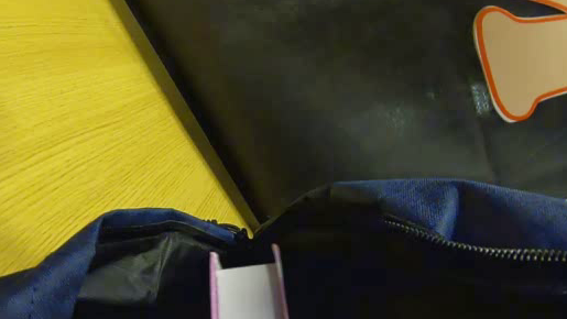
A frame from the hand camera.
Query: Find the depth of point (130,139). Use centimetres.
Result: It's 29.9 centimetres away.
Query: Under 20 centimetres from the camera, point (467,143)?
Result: no
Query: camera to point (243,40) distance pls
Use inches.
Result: Maybe 13.2 inches.
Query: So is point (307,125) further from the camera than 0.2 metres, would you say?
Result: yes
